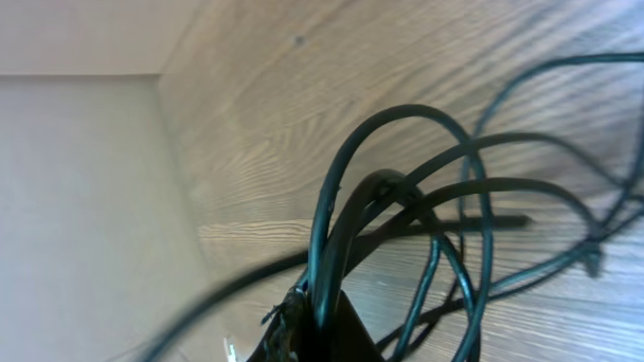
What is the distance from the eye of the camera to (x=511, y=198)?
0.253 meters

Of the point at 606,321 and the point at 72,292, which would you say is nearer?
the point at 606,321

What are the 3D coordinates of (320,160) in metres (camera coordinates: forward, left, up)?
(0.419, 0.002, 0.025)

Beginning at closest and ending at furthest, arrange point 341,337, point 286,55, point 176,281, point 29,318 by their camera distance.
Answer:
point 341,337 → point 286,55 → point 29,318 → point 176,281

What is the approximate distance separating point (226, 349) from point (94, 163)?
56.4 cm

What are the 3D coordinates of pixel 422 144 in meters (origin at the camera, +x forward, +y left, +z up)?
(0.301, -0.088, 0.032)

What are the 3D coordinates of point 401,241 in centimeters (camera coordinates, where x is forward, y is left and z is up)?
(34.7, -8.1, -6.1)

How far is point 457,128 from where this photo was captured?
0.893 feet

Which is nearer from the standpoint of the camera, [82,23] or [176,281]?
[82,23]

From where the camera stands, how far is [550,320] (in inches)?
9.90

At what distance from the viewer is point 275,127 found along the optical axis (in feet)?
1.574

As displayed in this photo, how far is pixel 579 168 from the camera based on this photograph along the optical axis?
0.215 metres

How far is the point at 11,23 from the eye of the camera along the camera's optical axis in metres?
0.509

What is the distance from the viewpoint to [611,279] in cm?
21.6

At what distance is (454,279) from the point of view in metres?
0.308

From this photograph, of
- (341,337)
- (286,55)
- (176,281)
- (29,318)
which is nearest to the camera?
(341,337)

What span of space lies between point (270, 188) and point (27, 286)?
1.880ft

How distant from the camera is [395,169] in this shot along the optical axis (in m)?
0.332

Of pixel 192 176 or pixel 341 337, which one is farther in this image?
pixel 192 176

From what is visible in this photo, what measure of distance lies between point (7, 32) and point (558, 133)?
28.84 inches

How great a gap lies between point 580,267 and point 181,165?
0.835 metres

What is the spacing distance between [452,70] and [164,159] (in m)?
0.794

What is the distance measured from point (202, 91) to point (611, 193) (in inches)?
24.67
